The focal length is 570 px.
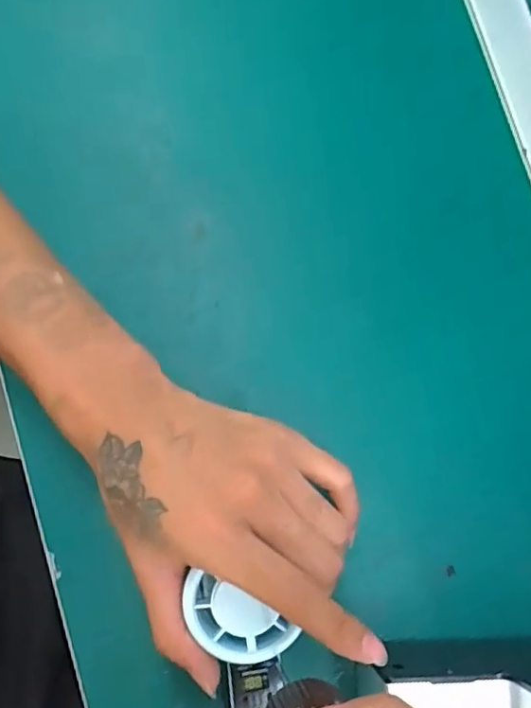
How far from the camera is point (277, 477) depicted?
0.251m

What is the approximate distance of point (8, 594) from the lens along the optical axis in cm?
47.0

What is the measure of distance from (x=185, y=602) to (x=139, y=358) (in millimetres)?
119

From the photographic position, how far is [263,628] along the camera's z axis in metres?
0.244

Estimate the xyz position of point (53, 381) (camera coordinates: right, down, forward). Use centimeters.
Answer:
(-9.7, 1.7, 27.5)

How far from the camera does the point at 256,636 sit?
0.244 m

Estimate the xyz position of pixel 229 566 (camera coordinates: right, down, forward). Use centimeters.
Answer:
(-1.5, 8.9, 22.6)

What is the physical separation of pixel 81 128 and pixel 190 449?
2.649 ft

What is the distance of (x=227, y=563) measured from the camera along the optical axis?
0.226 meters

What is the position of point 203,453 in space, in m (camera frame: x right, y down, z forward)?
(-0.027, 0.048, 0.257)

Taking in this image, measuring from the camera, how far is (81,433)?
10.64 inches

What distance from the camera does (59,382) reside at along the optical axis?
0.274m

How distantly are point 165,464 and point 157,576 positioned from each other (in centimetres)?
5.1

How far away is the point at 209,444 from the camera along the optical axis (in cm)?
26.2

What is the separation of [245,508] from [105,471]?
72mm

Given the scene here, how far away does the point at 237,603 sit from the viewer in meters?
0.247
